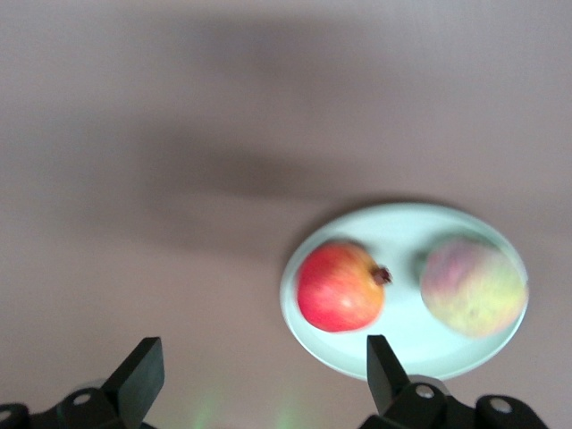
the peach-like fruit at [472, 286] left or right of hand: right
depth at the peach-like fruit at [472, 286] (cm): 26.5
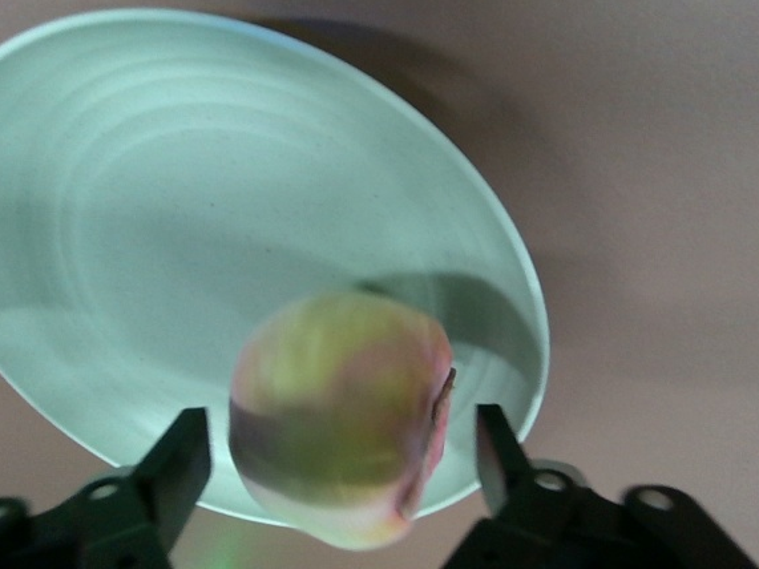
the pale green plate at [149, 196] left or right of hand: left
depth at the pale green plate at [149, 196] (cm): 18.6
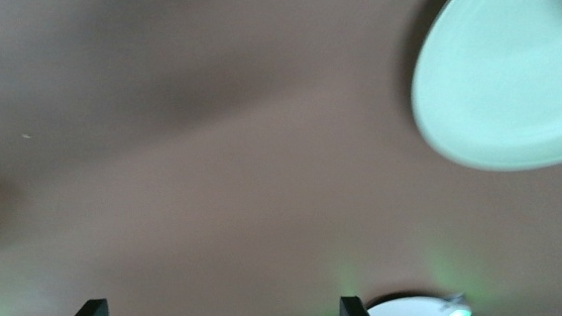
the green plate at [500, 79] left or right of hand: right
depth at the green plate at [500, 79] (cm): 32.4
